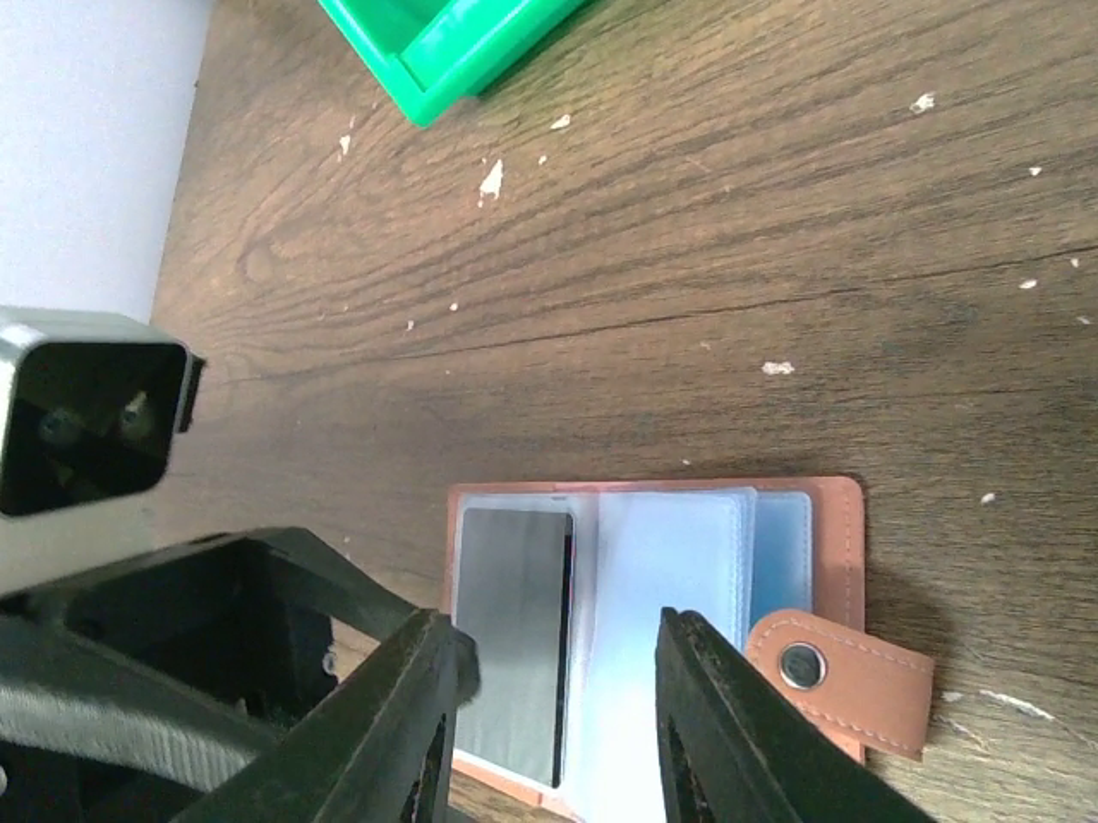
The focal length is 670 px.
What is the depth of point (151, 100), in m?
0.71
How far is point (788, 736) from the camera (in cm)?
6.1
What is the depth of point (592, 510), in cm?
21.2
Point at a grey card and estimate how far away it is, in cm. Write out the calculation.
Location: (512, 552)
Edges: (503, 767), (516, 511)
Size in the image = sqrt((516 - 503)**2 + (767 - 511)**2) = 256 px
Actual size ~ 8.5 cm
Distance = focal length * actual size / size in the image = 670 * 8.5 / 256 = 22.2 cm
